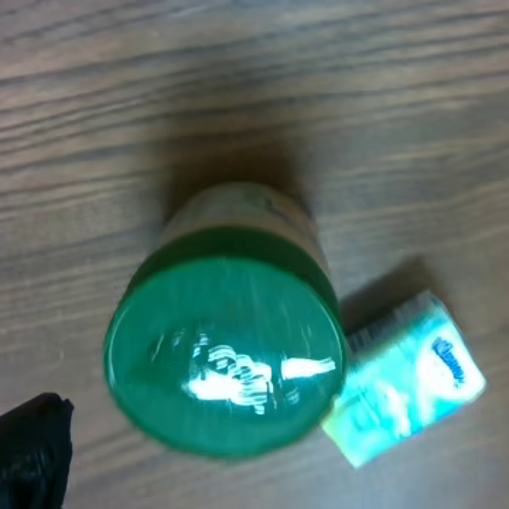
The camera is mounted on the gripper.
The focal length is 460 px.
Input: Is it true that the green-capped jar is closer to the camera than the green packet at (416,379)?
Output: yes
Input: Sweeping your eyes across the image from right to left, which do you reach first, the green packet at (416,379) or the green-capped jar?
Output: the green packet
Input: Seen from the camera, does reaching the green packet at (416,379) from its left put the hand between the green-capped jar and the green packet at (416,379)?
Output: yes
